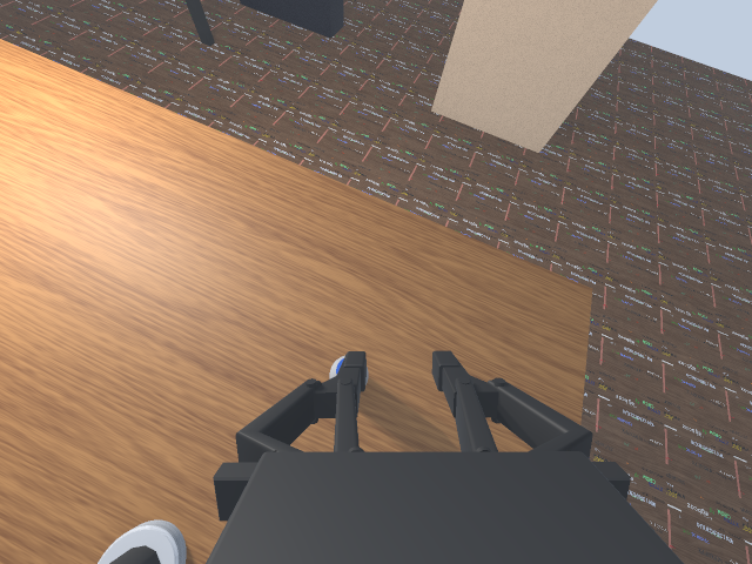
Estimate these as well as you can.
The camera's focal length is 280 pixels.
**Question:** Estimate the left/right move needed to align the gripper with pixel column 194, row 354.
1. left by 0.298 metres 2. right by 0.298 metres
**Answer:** 1. left by 0.298 metres

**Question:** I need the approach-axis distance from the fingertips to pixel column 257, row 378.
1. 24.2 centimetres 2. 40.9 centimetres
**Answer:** 1. 24.2 centimetres

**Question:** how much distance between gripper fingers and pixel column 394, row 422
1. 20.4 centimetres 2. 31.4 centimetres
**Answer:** 2. 31.4 centimetres

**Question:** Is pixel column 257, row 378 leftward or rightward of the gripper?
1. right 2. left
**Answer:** 2. left

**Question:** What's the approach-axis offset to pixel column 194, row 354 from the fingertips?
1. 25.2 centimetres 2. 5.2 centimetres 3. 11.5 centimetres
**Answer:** 1. 25.2 centimetres

